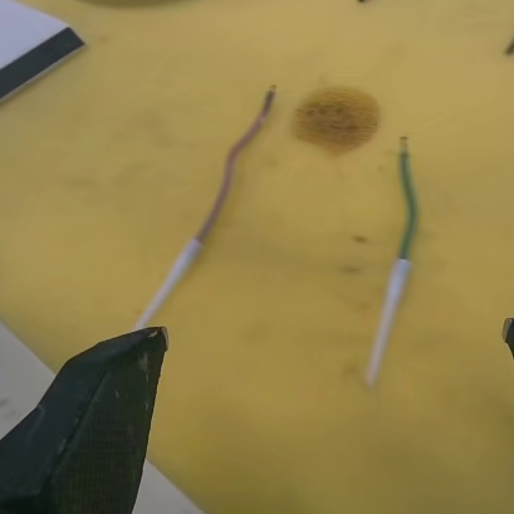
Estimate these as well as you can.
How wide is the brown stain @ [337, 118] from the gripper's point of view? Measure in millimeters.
37 mm

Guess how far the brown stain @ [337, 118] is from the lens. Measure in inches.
8.6 in

